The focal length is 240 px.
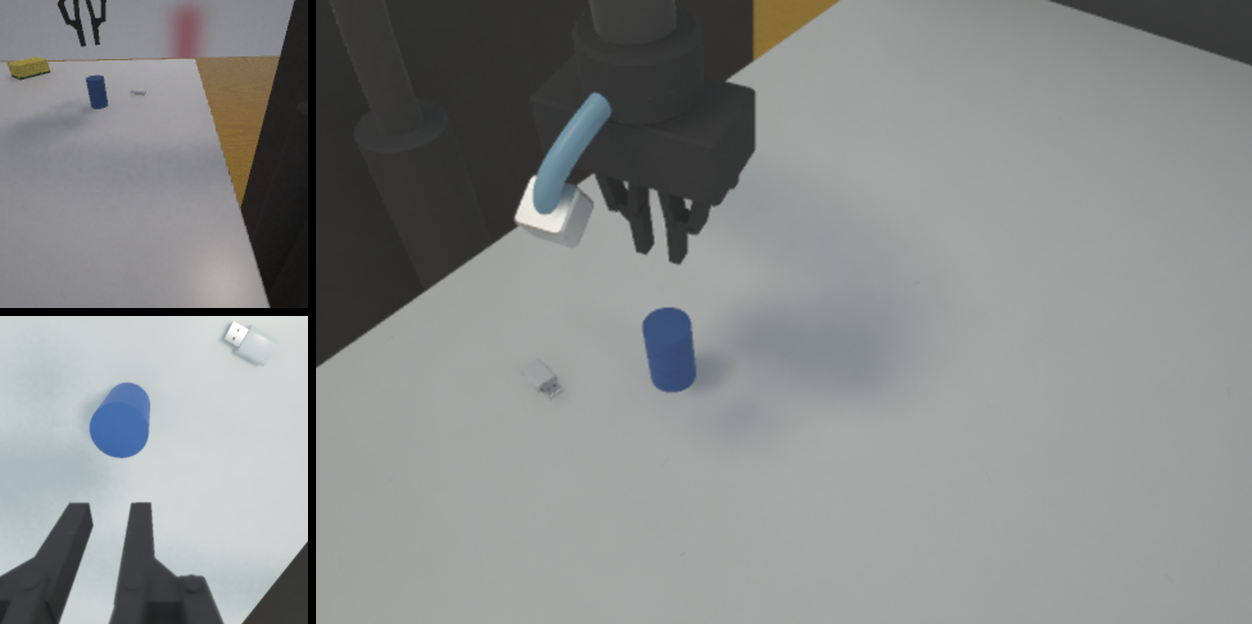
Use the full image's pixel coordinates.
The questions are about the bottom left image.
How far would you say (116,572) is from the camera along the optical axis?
300 mm

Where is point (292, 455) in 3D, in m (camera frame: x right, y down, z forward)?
(0.125, -0.013, 0.218)

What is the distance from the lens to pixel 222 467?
0.225 metres

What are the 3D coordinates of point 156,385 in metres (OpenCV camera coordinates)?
(0.002, -0.065, 0.189)

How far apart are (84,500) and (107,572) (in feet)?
0.367

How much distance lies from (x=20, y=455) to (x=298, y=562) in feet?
2.315

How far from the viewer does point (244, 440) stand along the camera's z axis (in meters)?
0.211

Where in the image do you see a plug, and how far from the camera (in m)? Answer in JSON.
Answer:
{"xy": [251, 343], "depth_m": 0.166}

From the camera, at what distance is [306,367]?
7.15 inches

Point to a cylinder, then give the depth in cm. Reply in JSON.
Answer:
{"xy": [122, 421], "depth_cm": 14.3}

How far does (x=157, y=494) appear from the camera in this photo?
0.241 meters

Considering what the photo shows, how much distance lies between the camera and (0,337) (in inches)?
6.81

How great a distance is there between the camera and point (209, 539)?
0.271 m

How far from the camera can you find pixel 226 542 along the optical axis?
27.4cm
